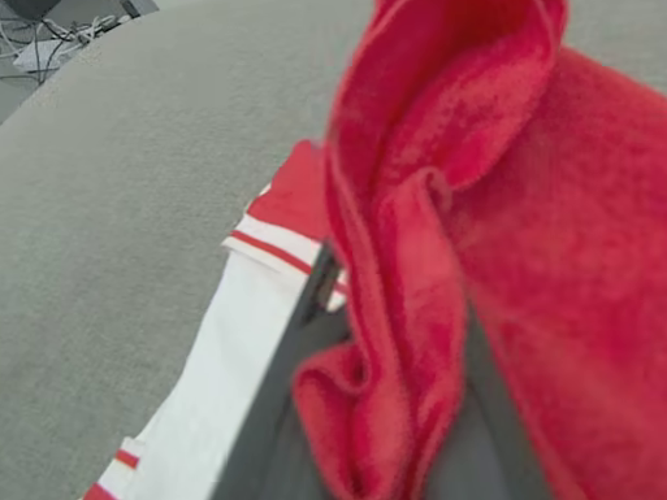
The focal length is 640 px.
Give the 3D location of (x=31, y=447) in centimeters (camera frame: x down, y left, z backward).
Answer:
(7.8, 12.0, -27.1)

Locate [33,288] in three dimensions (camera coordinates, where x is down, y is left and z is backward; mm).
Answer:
(19, 153, -342)

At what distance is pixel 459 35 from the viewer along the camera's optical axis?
110 mm

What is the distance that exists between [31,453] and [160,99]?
0.773ft

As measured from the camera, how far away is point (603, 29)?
0.261 m

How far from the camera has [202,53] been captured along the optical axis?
439 mm

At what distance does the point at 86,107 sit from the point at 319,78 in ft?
0.711

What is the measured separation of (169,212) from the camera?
12.74 inches

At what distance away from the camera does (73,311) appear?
311 mm

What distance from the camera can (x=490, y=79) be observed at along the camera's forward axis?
0.364 feet

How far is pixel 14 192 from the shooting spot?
0.429m

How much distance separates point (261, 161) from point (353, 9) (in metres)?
0.137

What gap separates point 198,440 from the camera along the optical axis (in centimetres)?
21.4

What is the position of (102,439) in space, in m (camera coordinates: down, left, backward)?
(0.071, 0.086, -0.253)

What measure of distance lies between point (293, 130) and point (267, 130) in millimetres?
18

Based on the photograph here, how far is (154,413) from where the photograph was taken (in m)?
0.243
